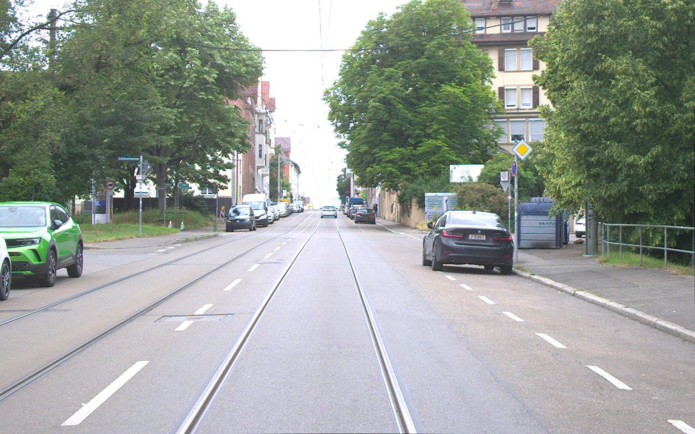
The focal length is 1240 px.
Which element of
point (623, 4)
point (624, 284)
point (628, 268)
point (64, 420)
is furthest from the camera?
point (628, 268)

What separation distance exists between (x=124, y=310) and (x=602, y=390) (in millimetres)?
8487

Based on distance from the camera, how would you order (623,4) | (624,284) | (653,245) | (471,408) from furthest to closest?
(653,245), (623,4), (624,284), (471,408)

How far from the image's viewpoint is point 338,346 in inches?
506

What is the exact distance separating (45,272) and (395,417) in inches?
550

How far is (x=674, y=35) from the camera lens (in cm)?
2475

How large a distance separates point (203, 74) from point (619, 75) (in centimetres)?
4866

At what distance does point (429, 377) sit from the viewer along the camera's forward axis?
35.3ft

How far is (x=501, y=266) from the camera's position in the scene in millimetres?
28478

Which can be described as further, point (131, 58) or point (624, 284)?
point (131, 58)

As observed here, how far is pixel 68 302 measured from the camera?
1803cm

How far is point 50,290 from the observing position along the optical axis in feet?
69.7

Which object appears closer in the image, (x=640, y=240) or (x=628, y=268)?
(x=628, y=268)

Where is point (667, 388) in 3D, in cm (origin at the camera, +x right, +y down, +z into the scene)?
(285, 154, 1098)

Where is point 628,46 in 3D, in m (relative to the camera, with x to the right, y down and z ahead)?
(6.25, -3.65, 27.37)

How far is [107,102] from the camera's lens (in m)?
56.5

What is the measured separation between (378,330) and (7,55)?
40476mm

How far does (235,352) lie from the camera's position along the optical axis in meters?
12.4

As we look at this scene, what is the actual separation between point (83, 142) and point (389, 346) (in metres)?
41.0

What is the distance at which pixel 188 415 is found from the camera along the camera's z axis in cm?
876

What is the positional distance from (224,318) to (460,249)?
1245cm

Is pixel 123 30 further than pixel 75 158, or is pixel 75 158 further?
pixel 75 158

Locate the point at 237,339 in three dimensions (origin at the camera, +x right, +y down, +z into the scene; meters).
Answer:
(-1.17, 1.38, 13.54)
